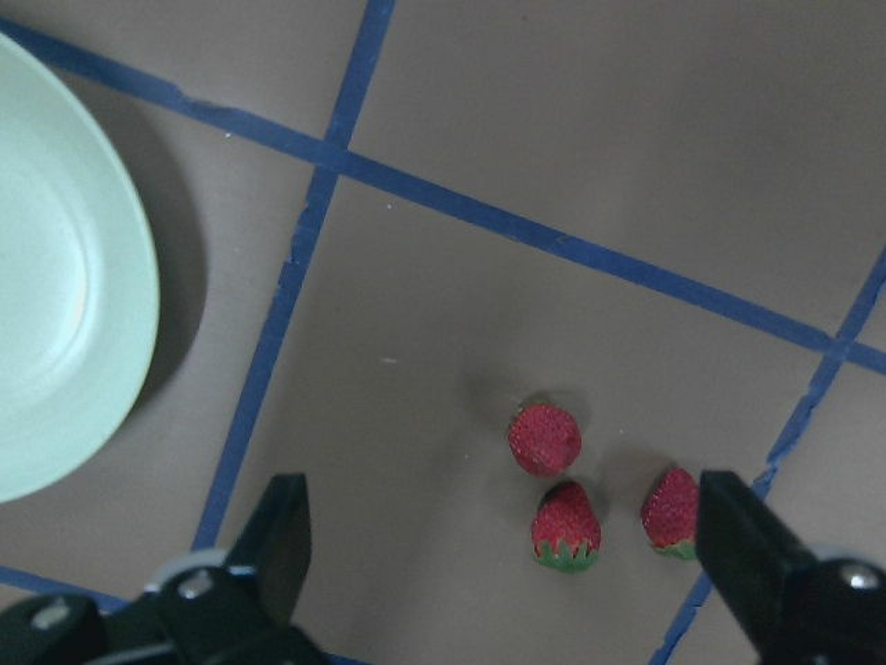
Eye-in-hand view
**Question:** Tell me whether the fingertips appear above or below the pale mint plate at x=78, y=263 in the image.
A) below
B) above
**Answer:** A) below

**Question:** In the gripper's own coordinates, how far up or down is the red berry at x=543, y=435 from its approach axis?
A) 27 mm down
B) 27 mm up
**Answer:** A) 27 mm down

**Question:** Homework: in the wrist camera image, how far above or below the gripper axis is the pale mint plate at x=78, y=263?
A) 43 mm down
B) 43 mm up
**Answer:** B) 43 mm up

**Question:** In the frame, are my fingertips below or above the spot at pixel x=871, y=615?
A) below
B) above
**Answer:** B) above

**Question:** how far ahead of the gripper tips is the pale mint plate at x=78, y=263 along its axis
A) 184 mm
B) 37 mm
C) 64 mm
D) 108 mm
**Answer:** D) 108 mm

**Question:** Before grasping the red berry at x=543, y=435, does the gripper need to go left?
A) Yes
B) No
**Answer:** B) No

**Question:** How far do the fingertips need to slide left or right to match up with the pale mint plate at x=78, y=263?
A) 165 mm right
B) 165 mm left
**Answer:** B) 165 mm left

